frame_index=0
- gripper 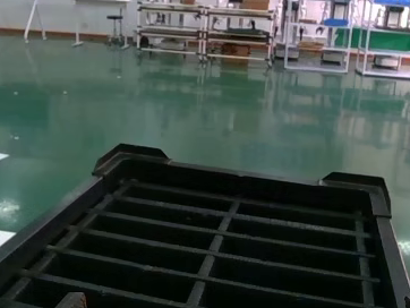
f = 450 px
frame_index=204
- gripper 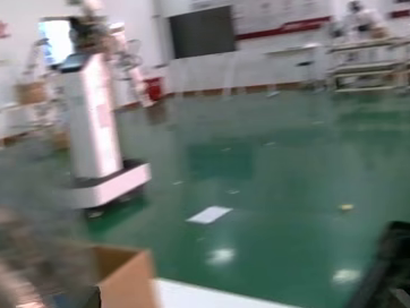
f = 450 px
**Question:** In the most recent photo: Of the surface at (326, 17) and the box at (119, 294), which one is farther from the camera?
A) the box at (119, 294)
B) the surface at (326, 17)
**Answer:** B)

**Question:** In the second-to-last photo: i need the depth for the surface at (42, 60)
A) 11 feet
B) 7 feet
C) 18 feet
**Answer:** C)

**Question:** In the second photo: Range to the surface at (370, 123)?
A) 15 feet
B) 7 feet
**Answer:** A)

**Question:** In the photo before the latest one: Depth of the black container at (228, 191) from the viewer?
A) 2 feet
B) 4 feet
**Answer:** A)

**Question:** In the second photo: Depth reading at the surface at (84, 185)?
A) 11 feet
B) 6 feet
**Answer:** A)

